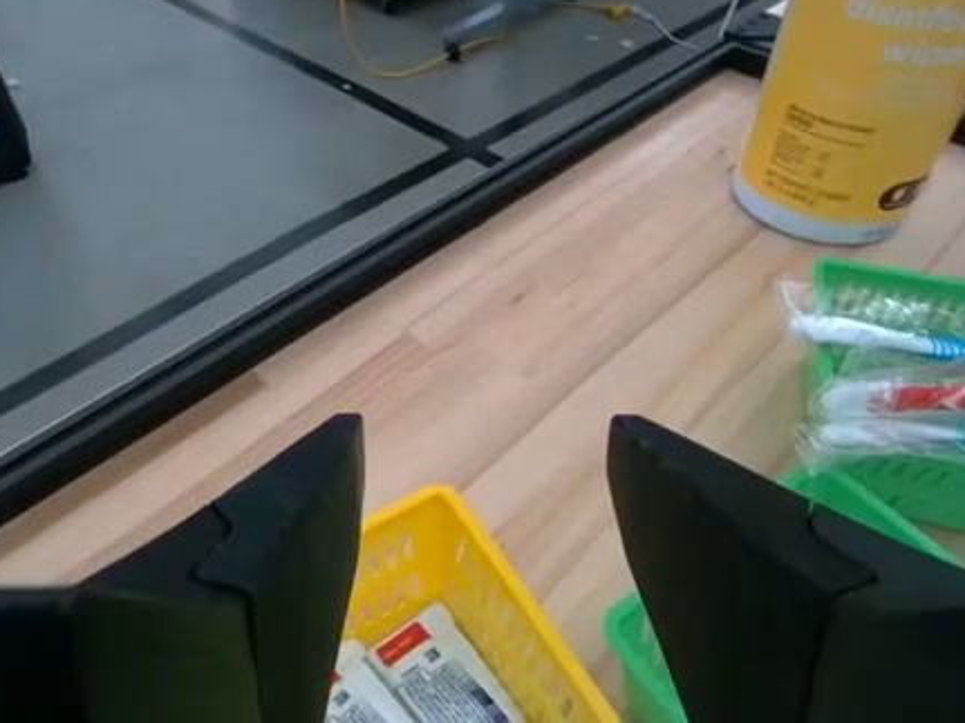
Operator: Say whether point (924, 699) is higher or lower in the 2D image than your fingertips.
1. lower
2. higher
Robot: 1. lower
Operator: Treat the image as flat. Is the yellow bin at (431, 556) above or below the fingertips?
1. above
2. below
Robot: 2. below
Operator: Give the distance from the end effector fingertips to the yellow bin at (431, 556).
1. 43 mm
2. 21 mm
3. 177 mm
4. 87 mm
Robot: 3. 177 mm
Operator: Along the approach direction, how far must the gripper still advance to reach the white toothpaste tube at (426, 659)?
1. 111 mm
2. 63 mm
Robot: 1. 111 mm
